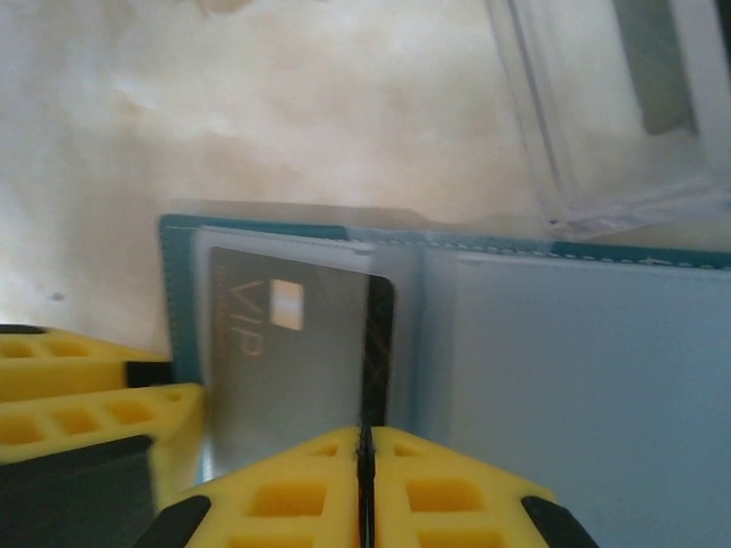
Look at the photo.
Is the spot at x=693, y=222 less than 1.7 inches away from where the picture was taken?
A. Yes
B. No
B
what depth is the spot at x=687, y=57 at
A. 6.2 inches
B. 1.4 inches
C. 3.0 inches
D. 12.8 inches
C
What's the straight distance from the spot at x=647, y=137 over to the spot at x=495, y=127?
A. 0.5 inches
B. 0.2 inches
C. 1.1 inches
C
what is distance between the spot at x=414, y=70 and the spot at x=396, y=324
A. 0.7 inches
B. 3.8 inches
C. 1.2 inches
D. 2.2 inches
D
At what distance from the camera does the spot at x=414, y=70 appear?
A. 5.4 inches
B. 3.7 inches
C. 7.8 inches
B
